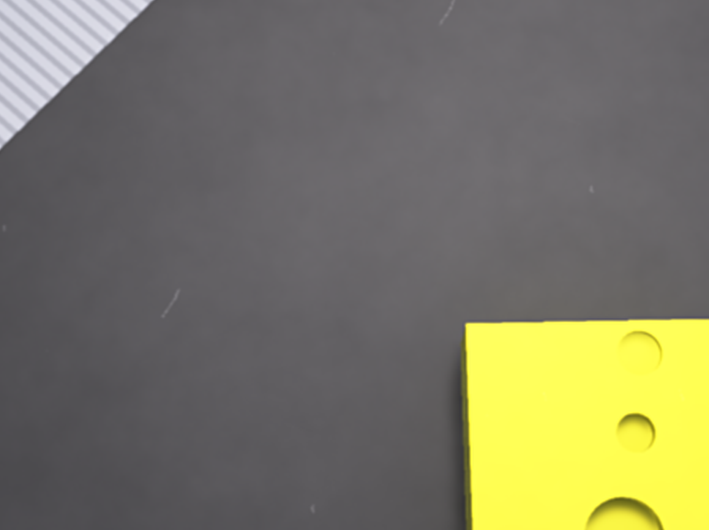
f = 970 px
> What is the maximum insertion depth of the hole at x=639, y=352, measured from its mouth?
0.006m
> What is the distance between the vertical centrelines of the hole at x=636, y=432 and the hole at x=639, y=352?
0.047m
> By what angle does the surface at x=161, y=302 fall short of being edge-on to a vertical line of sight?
90 degrees
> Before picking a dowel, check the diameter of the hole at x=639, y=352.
0.027m
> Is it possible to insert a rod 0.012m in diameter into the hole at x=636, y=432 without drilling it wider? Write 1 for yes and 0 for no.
1
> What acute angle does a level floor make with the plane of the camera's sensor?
15 degrees
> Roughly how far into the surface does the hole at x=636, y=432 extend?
0.010m
